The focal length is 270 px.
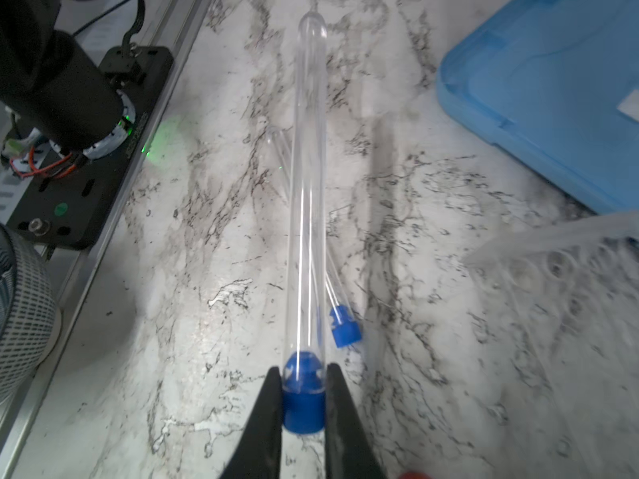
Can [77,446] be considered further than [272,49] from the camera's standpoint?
No

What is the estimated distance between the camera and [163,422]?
0.149 m

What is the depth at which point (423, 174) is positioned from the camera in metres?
0.202

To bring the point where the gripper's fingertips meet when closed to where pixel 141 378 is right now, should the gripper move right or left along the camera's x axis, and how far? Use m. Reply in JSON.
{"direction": "left", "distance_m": 0.098}

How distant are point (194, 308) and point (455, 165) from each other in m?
0.206

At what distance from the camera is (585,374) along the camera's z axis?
0.157m

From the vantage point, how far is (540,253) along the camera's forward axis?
0.179 metres

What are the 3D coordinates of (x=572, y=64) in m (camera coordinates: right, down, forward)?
(0.201, -0.131, 0.226)

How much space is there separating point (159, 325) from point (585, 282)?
261 mm

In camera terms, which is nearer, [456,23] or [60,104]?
[60,104]

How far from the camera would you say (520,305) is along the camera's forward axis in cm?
16.9

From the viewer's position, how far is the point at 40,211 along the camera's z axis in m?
0.186

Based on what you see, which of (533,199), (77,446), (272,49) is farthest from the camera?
(272,49)

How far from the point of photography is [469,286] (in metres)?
0.173

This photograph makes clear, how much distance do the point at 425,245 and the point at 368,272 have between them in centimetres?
4.2

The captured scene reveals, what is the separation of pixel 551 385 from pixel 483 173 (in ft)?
0.412

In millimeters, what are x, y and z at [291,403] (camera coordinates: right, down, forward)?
(-9, 47, 83)

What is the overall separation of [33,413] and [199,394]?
10.2cm

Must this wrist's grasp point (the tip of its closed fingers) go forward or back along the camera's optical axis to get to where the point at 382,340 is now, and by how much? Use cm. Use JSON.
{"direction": "forward", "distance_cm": 6.7}

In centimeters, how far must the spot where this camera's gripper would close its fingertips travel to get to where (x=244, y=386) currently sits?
7.6

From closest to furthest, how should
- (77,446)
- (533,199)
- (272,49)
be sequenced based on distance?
(77,446) < (533,199) < (272,49)

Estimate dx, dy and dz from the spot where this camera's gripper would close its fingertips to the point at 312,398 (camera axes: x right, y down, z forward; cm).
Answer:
(0.6, -0.1, -1.1)

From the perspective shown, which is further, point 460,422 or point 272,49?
point 272,49

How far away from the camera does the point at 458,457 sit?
144mm

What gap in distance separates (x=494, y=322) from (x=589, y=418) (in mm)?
54

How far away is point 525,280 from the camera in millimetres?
174

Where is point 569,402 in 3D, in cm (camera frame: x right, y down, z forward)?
(12.7, 7.8, 15.2)
